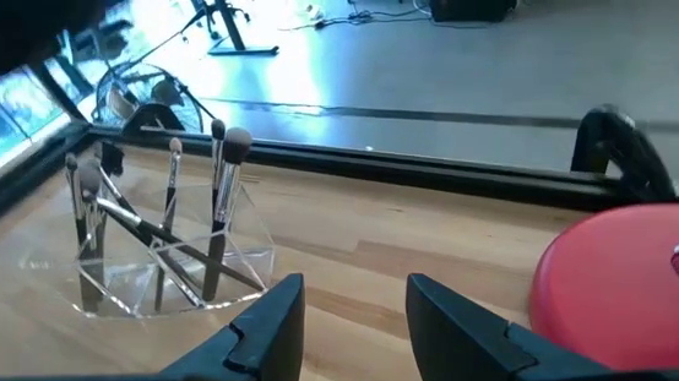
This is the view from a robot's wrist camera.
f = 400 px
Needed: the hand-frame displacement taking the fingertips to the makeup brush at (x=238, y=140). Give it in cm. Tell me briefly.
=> Should be 7.1 centimeters left, 1.1 centimeters up and 18.8 centimeters forward.
